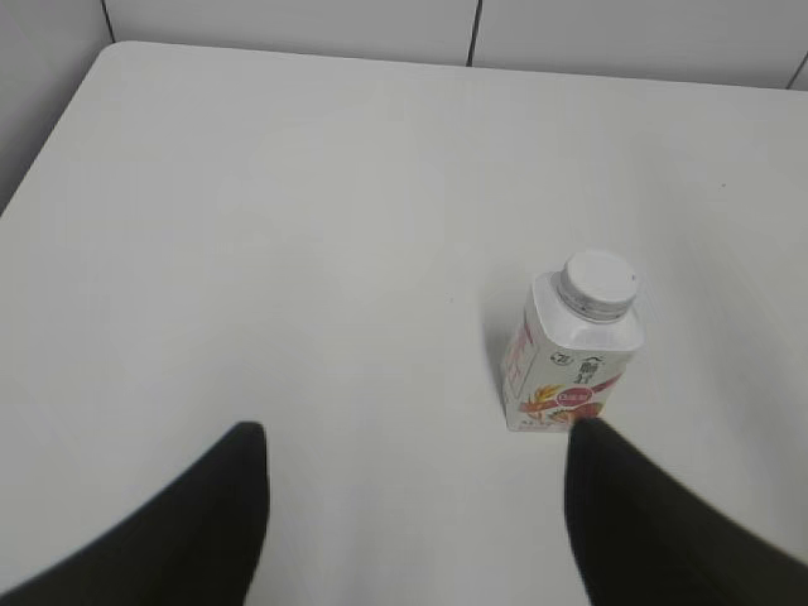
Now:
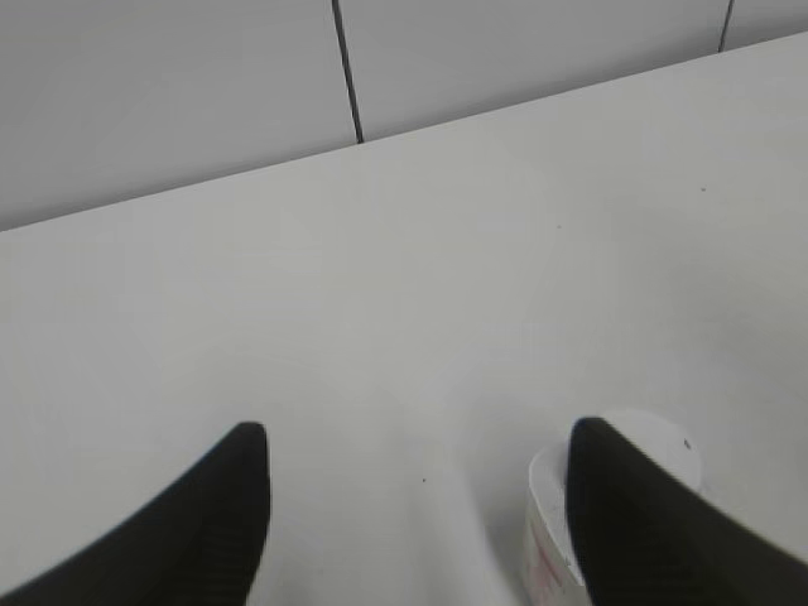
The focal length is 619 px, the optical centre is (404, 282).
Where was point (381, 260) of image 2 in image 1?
[461, 156]
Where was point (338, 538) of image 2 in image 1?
[385, 312]
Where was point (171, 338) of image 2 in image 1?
[292, 159]
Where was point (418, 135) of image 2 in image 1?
[517, 75]
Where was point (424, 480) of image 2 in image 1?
[451, 299]
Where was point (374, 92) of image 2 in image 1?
[494, 27]
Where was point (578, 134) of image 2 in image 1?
[645, 114]
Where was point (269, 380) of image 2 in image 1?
[358, 208]
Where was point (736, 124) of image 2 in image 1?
[772, 147]
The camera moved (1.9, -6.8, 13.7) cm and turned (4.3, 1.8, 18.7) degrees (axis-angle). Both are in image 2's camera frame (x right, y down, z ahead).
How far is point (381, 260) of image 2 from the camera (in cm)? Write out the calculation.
Same point in image 1: (461, 156)
Lens distortion: small
Without the rotation = (461, 156) rotated by (-4.3, -1.8, -18.7) degrees = (406, 195)
Parallax in y = 195 - 260 = -65 px
Pixels from centre = 195 - 282 = -87 px
Depth = (focal length × move down - pixels from centre × move ahead) / parallax = (619 × (-6.8) - (-87) × 13.7) / (-65) = (-4209.2 - (-1191.9)) / (-65) = -3017.3 / (-65) = 46.4 cm
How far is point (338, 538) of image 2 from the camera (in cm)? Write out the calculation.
Same point in image 1: (385, 312)
Lens distortion: small
Without the rotation = (385, 312) rotated by (-4.3, -1.8, -18.7) degrees = (384, 366)
Parallax in y = 366 - 538 = -172 px
Pixels from centre = 366 - 282 = 84 px
Depth = (focal length × move down - pixels from centre × move ahead) / parallax = (619 × (-6.8) - 84 × 13.7) / (-172) = (-4209.2 - 1150.8) / (-172) = -5360 / (-172) = 31.2 cm
